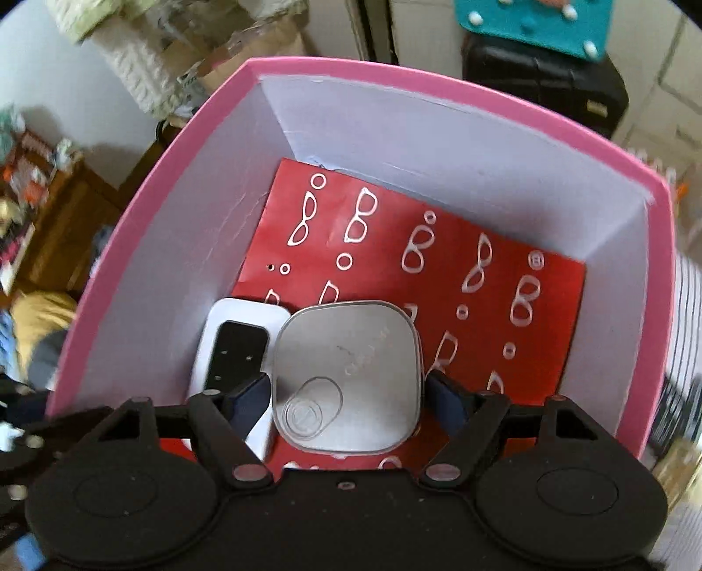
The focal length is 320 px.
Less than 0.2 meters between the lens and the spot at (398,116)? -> yep
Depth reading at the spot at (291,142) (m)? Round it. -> 0.20 meters
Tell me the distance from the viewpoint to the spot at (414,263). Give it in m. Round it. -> 0.19 meters
